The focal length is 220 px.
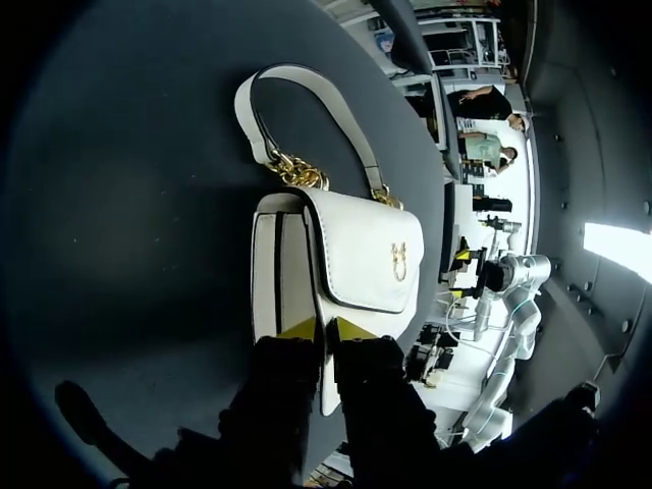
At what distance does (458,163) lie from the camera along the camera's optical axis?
79.20 inches

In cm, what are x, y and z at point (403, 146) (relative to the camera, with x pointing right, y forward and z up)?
(14.1, 34.4, 17.3)

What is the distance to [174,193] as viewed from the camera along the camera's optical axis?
0.086 metres

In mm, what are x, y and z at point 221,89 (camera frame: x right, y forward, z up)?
(-62, 93, 91)

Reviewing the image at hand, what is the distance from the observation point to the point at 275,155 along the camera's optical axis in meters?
0.119

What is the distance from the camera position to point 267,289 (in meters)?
0.122

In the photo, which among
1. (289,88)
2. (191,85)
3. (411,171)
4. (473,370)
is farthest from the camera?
(473,370)

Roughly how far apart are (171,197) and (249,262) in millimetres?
60

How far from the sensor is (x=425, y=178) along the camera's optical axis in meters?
0.496

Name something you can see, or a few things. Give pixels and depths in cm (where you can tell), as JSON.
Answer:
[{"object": "gold clasp", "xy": [399, 260], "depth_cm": 17.1}, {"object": "short gold chain", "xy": [294, 173]}, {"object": "bag", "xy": [346, 276], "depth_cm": 11.8}]

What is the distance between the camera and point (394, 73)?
878mm

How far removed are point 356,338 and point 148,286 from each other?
104 millimetres

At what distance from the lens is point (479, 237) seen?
4.232 meters

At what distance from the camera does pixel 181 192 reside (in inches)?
3.53

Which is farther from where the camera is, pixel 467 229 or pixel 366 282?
pixel 467 229

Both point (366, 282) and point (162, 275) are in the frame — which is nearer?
point (162, 275)

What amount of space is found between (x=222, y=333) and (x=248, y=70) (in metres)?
0.171

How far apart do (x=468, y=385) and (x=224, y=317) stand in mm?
6530
